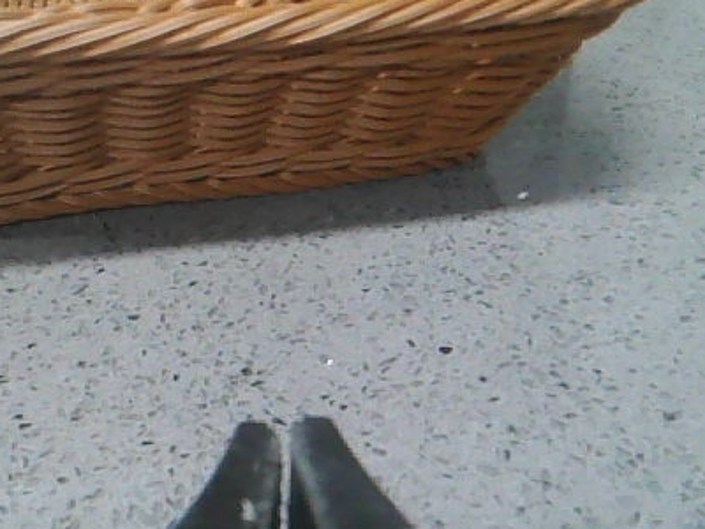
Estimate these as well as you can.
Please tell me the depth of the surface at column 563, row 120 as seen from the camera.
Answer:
0.285 m
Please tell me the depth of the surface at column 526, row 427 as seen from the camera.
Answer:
0.179 m
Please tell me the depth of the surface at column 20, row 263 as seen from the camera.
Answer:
0.219 m
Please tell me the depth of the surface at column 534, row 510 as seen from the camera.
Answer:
0.163 m
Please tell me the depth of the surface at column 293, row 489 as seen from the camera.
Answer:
0.099 m
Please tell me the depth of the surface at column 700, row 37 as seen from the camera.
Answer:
0.340 m
